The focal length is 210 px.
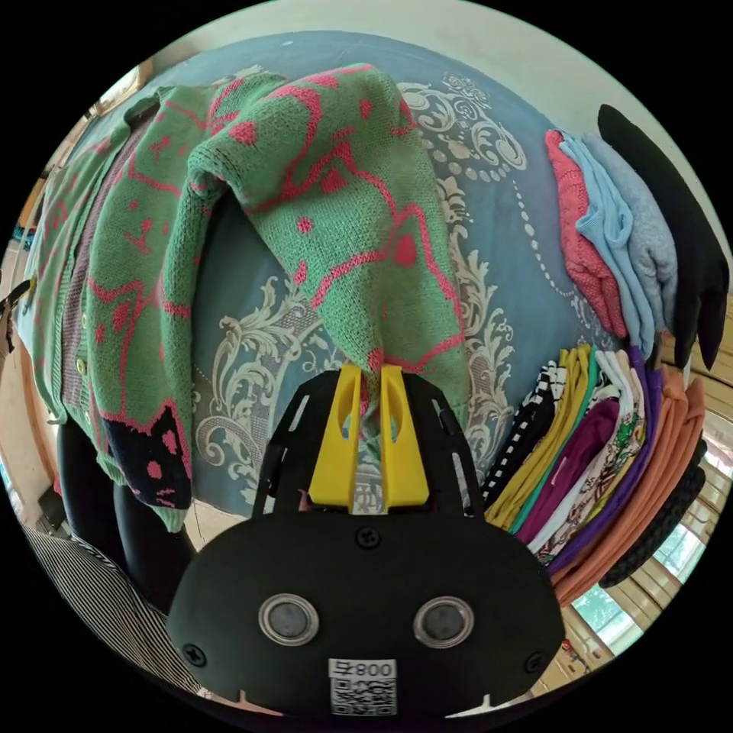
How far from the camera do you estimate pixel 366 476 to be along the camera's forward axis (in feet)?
0.788

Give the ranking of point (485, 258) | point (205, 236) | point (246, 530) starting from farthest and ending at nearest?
point (485, 258), point (205, 236), point (246, 530)

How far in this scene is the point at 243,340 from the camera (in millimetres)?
191

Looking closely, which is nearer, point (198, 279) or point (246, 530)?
point (246, 530)

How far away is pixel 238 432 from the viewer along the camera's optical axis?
206 millimetres

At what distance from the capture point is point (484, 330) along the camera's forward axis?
22.8cm

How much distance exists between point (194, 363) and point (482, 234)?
0.359 metres

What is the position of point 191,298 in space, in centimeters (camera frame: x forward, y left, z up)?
(16.2, 17.8, 7.3)

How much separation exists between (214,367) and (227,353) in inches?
0.91

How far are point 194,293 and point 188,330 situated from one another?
0.039m

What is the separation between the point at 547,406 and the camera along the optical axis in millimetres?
223

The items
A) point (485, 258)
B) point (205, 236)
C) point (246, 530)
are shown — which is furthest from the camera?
point (485, 258)

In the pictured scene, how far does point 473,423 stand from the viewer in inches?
10.01

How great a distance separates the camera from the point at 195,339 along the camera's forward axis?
0.182 meters

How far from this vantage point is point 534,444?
229mm

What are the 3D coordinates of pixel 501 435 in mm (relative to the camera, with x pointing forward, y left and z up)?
(268, -189, -91)

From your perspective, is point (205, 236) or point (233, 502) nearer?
point (205, 236)

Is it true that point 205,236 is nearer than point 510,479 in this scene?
Yes

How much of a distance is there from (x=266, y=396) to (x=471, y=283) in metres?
0.253

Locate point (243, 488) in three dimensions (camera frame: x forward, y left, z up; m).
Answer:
(0.218, 0.157, -0.145)

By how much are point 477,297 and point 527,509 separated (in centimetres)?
28.4

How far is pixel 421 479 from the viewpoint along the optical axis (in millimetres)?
65

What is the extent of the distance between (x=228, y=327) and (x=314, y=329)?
90 millimetres
